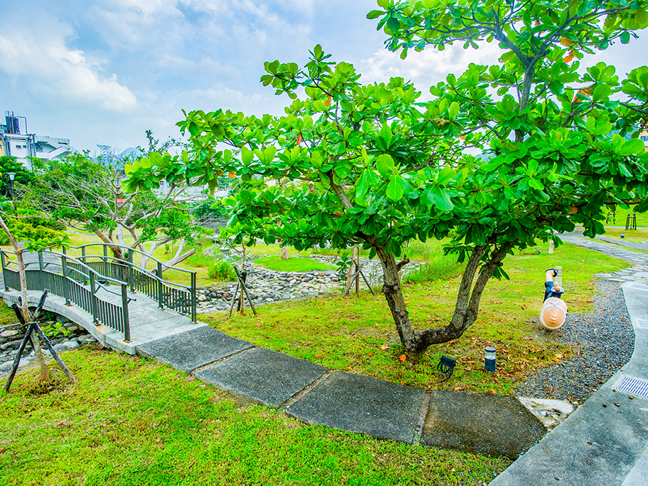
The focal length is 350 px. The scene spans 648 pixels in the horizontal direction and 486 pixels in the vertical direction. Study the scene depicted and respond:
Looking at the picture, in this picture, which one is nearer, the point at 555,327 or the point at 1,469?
the point at 1,469

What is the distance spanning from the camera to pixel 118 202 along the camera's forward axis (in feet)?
36.3

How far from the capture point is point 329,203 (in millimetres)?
3347

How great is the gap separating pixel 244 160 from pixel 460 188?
1.67m

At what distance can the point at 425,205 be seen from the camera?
2.39 meters

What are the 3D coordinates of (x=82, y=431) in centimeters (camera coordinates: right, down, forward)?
(-219, 171, 320)

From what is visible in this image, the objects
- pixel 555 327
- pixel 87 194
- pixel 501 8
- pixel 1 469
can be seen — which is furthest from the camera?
pixel 87 194

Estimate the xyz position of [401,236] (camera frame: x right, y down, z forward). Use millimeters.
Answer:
(807, -67, 3586)

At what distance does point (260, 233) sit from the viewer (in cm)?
507

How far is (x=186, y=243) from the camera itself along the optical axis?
39.2 ft

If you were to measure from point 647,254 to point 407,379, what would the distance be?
17511 millimetres

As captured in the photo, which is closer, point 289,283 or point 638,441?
point 638,441

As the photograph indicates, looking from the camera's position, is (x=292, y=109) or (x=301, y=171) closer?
(x=301, y=171)

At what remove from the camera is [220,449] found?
9.54 feet

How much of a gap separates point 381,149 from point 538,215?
1689mm

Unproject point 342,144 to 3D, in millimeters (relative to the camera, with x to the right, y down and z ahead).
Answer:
(155, -820, 2874)

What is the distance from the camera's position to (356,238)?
414 cm

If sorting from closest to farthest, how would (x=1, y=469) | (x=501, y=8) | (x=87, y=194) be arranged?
1. (x=1, y=469)
2. (x=501, y=8)
3. (x=87, y=194)

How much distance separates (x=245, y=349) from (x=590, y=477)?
396cm

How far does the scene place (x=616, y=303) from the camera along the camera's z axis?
294 inches

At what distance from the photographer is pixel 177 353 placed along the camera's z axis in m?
4.84

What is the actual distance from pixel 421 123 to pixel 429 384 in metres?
2.89

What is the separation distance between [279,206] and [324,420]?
7.10 ft
